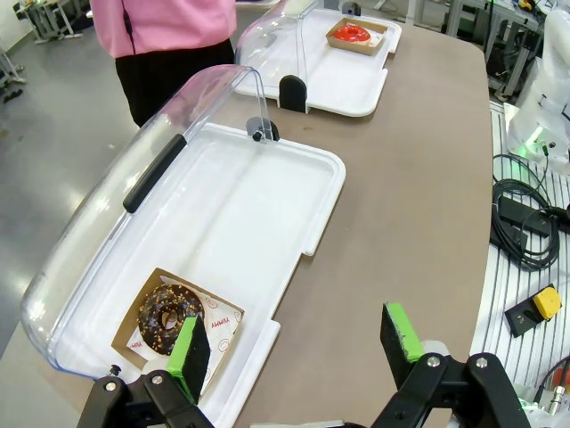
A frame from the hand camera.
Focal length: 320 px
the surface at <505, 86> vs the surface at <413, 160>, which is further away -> surface at <505, 86>
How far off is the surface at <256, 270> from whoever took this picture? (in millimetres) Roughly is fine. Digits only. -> 435
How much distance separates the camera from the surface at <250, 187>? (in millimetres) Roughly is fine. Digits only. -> 508
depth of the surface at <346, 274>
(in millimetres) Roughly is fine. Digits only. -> 430
